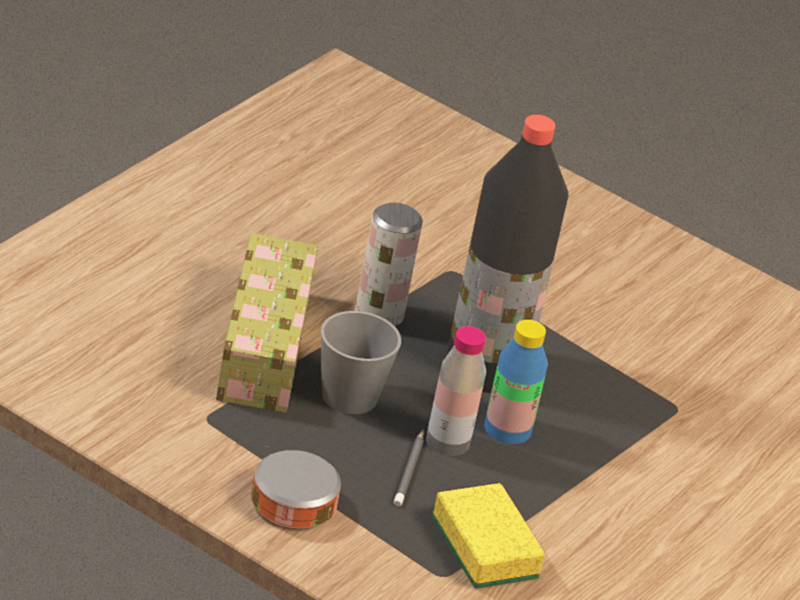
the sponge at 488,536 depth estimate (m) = 2.9
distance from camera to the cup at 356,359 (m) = 3.0
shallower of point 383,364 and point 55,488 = point 383,364
